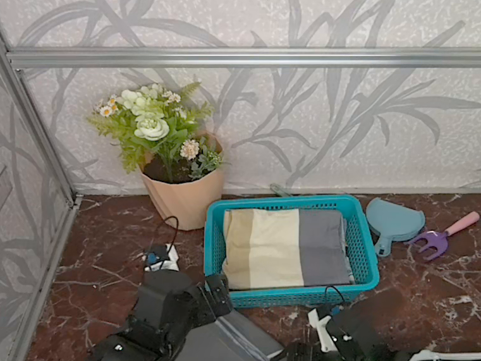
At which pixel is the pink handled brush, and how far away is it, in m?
(471, 217), 1.167 m
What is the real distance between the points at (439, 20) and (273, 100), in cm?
37.9
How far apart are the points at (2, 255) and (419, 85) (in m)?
0.985
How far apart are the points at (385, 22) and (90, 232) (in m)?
0.829
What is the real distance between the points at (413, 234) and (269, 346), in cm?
46.9
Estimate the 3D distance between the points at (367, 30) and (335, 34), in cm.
6.5
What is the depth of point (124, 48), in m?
0.959
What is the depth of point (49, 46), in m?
0.958
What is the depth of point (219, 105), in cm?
108.2
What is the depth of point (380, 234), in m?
1.126
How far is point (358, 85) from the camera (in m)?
1.044
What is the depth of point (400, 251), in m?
1.118
